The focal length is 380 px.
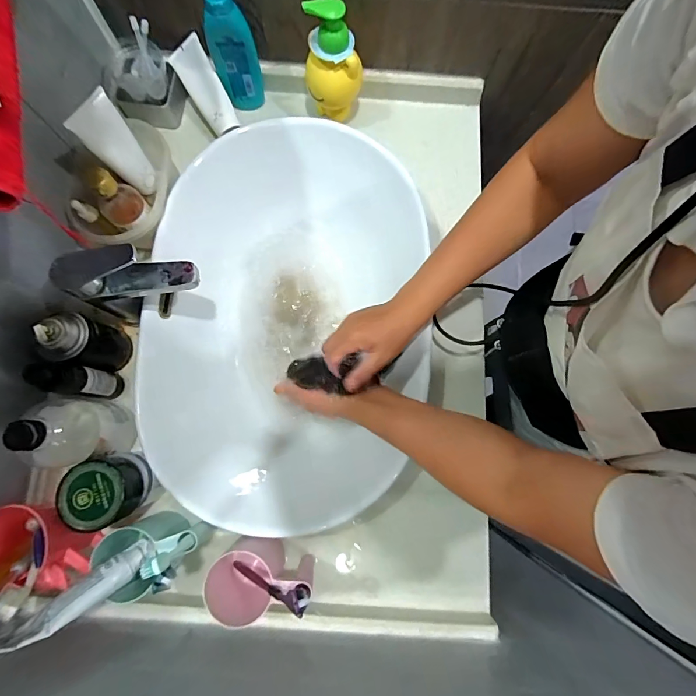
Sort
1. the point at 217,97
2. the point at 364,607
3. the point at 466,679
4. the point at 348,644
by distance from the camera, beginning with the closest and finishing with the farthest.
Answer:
1. the point at 466,679
2. the point at 348,644
3. the point at 364,607
4. the point at 217,97

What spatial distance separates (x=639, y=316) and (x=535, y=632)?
0.440 metres

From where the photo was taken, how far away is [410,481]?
51.7cm

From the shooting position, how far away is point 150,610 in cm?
45.3

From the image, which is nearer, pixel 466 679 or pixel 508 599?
pixel 466 679

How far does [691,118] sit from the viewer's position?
205 mm

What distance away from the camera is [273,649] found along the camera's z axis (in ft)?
1.359

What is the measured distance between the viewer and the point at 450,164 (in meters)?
0.632

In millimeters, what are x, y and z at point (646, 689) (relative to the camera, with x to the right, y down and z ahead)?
(304, 349, 383)

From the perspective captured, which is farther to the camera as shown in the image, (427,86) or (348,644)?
(427,86)

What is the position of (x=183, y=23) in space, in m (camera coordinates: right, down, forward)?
(-0.244, -0.482, 0.557)

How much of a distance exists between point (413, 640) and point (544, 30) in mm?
833

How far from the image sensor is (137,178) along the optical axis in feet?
1.720

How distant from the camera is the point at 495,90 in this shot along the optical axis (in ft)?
2.097

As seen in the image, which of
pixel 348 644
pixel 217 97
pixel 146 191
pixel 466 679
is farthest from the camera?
pixel 217 97

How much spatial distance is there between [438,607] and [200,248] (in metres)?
0.616

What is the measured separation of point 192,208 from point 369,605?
0.617 meters

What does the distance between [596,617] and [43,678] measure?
0.638 meters

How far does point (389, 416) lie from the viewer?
422 millimetres

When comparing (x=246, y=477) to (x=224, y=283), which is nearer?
(x=246, y=477)

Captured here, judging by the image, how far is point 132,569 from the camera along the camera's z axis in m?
0.402

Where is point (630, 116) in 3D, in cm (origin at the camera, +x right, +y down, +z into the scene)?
(19.2, -15.7, 25.5)

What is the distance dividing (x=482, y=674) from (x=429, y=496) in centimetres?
18.8
